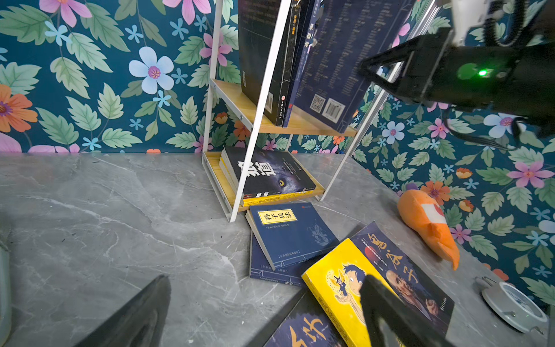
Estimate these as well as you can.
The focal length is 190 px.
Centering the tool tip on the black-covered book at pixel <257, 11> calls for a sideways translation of 0.008 m to the left.
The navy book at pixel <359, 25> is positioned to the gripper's right.
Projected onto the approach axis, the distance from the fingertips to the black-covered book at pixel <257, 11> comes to 0.272 m.
